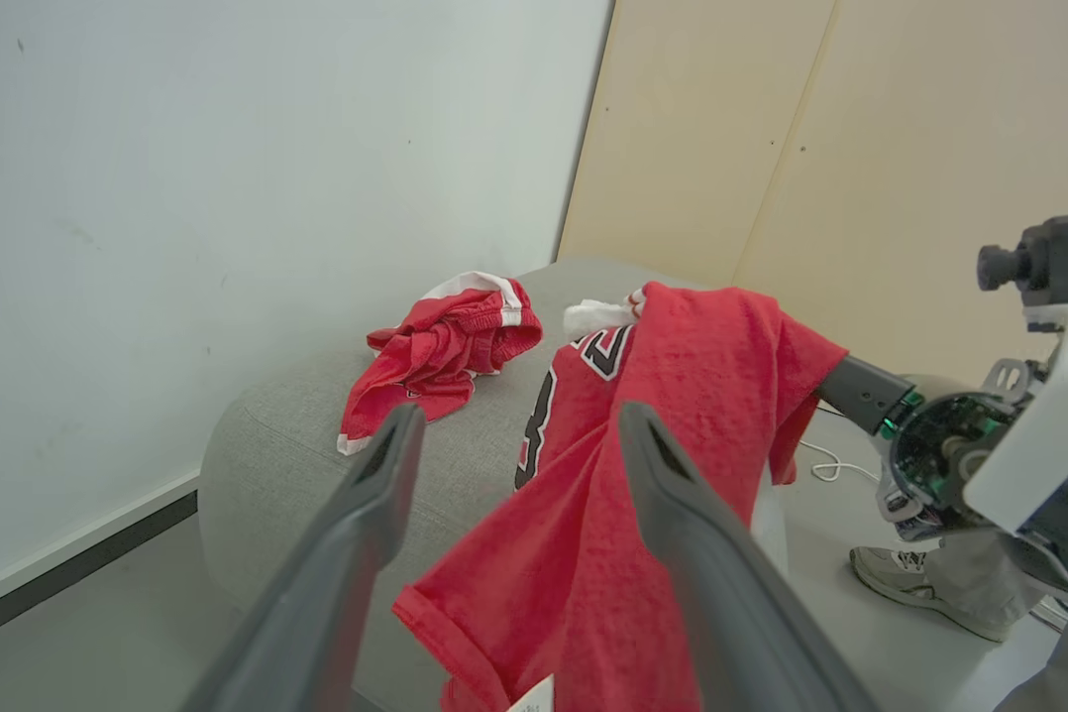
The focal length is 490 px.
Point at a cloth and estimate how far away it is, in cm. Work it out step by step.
Location: (467, 328)
Edges: (342, 421), (524, 293)
Apparent size = √((524 - 342)² + (421 - 293)²) = 223 px
True size ≈ 19.4 cm
Depth = focal length · true size / apparent size = 490 · 19.4 / 223 = 42.6 cm
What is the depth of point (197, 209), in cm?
56.5
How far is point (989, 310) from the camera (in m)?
1.123
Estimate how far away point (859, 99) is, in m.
1.088
